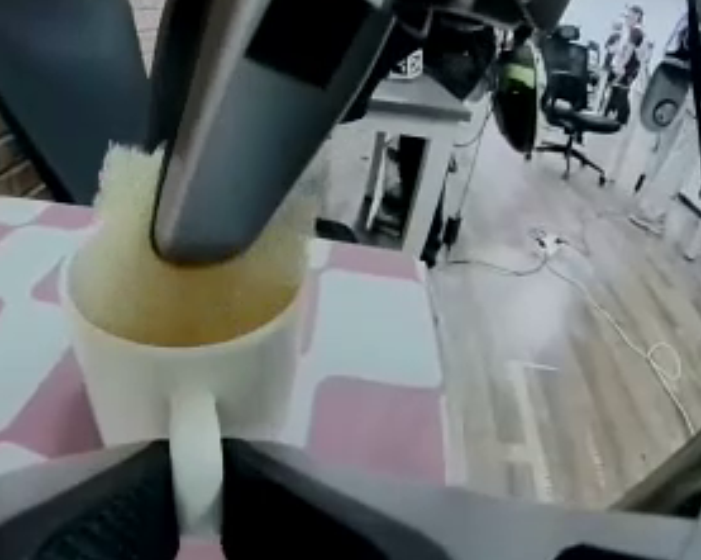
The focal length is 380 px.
**Question:** Tell me the distance from the camera to point x=44, y=383.
**Answer:** Looks like 0.154 m.

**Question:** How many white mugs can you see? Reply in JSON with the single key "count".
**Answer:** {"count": 1}

**Question:** How far away from the viewer does the cup at x=153, y=368 sit?
**Answer:** About 0.098 m.

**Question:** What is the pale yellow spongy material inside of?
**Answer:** The pale yellow spongy material is inside the white mug.

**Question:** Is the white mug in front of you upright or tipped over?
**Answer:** The white mug is upright.

